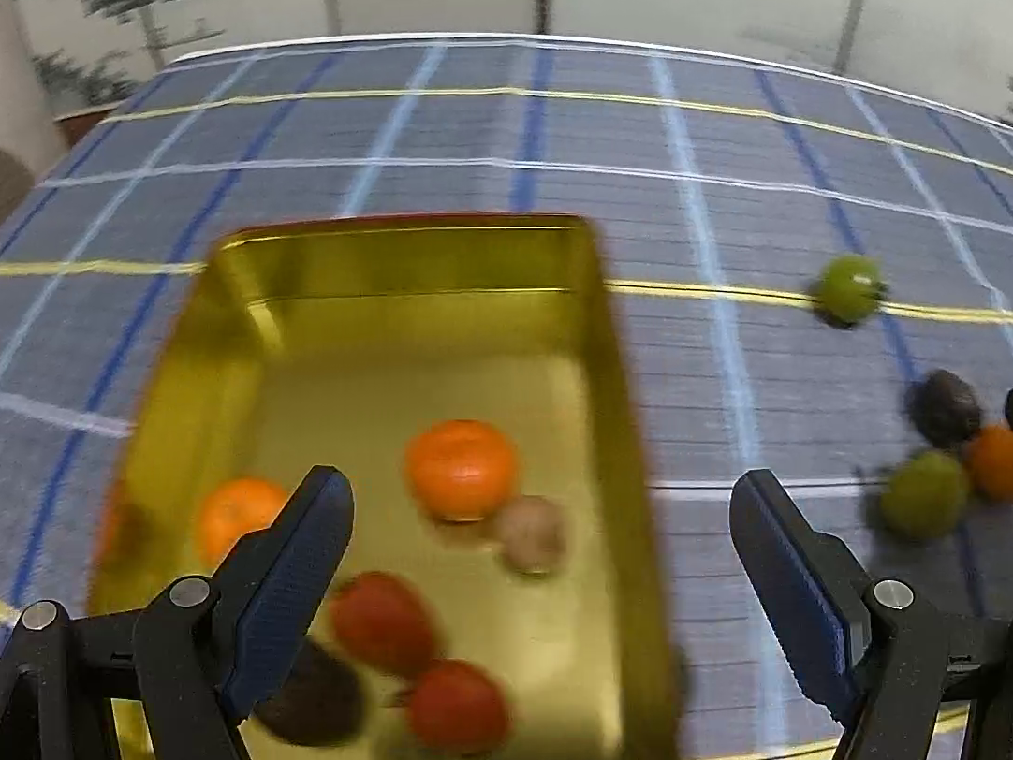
Is the orange at (461, 463) small enough across to fit a 0.019 m opening?
no
Determine whether the dark wrinkled fruit at (945, 404) or the green tomato at (851, 290) is closer to the camera.
dark wrinkled fruit
